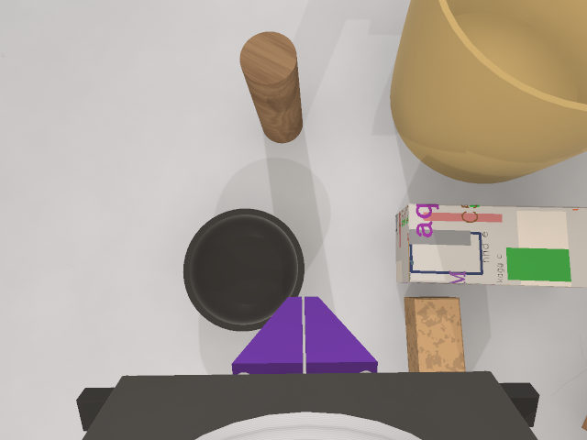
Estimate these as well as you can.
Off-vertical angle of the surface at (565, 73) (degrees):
90 degrees
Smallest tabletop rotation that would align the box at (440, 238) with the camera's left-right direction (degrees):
2 degrees
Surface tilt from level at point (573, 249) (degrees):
0 degrees
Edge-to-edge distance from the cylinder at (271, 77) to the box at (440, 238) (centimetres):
7.8 cm
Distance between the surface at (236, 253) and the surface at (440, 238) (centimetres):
11.6 cm
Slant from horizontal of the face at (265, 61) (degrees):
0 degrees
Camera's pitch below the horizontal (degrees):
80 degrees
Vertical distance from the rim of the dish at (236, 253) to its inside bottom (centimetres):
1.9 cm
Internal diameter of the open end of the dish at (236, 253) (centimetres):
6.0 cm
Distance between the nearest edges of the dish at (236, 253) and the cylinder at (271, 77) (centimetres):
4.8 cm
